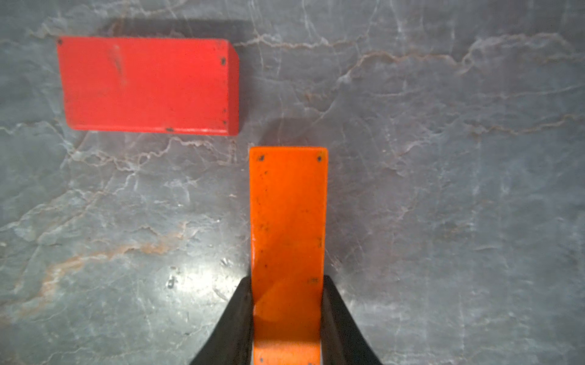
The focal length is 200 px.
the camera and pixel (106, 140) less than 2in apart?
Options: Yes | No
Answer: No
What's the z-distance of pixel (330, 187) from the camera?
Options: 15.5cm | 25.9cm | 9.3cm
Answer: 9.3cm
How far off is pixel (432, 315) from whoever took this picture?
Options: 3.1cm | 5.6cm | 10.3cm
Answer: 10.3cm
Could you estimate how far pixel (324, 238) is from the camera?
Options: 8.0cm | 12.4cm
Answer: 8.0cm
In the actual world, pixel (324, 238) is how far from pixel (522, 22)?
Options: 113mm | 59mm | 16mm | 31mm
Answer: 113mm
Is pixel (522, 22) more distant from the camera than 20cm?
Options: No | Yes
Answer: No
